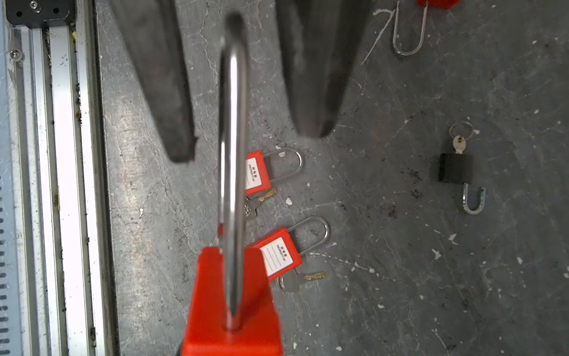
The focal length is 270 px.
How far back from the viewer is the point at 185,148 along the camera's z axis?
0.193ft

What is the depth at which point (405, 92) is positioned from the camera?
34.1 centimetres

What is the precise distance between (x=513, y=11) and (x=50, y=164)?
0.54m

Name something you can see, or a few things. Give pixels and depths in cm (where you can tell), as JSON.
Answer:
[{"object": "red padlock", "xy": [233, 328]}, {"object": "key", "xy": [304, 277], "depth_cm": 30.1}, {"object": "floor", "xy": [448, 328], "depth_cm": 33.0}]

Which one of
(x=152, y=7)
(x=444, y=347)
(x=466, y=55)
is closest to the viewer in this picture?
(x=152, y=7)

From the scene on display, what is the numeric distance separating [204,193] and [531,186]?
1.173 ft

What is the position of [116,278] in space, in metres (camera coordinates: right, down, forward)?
(-0.181, 0.101, 0.261)

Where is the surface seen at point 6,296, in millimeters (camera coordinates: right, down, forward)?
(-294, 118, 233)

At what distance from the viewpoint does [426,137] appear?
0.34 metres

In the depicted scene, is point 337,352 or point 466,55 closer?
point 337,352

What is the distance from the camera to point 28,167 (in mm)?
247

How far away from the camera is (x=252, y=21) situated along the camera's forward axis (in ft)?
1.02

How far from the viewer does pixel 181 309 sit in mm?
272

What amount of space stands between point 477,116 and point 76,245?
459mm

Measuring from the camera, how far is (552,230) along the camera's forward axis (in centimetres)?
36.1

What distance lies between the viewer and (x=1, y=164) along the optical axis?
0.24 m

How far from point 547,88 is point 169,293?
0.46 metres

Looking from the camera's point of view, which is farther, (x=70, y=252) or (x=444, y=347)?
(x=444, y=347)
